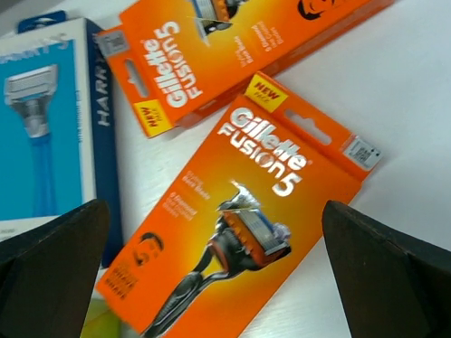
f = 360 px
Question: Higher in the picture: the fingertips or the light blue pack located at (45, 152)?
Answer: the light blue pack located at (45, 152)

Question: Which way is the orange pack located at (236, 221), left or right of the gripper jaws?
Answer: right

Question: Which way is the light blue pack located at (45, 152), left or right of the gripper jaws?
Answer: left

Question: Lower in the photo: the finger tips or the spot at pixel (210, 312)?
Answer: the spot at pixel (210, 312)

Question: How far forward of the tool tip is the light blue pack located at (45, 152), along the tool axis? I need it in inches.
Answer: ~3.7 in

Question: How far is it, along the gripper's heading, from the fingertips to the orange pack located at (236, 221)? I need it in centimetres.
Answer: ~3.7 cm

